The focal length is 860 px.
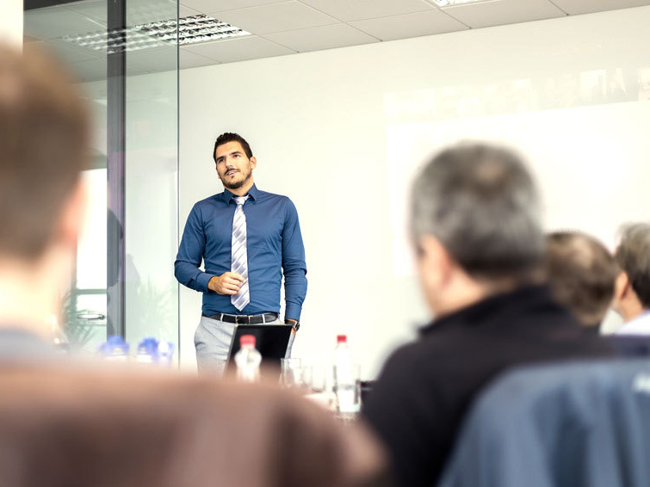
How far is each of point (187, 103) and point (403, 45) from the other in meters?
1.90

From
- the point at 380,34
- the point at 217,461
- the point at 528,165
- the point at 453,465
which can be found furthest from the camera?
the point at 380,34

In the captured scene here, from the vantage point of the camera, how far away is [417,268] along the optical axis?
1311 mm

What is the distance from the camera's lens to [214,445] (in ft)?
1.85

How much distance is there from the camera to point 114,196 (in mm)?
3786

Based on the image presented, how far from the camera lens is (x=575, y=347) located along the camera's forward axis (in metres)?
1.21

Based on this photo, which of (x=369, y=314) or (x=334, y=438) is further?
(x=369, y=314)

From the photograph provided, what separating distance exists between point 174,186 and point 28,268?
10.1ft

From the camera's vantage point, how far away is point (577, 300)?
1.76 metres

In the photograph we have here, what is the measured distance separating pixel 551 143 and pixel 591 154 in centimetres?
28

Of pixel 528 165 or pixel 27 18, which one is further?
pixel 27 18

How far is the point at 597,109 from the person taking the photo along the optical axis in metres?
5.96

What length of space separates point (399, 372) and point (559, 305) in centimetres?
27

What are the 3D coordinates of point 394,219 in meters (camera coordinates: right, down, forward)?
(0.52, -0.18, 6.45)

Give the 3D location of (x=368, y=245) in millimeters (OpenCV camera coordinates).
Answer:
(331, 16, 6494)

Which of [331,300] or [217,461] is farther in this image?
[331,300]

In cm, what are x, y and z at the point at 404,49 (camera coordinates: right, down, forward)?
(59, -145, 646)

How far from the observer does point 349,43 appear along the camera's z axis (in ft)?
21.5

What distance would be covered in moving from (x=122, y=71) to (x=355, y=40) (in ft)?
9.65

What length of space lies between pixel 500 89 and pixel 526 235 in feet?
16.9

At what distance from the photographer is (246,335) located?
2.70 m

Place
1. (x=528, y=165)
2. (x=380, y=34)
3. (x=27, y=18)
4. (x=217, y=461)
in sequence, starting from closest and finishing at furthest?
(x=217, y=461) < (x=528, y=165) < (x=27, y=18) < (x=380, y=34)

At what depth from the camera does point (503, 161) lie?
1.27 meters
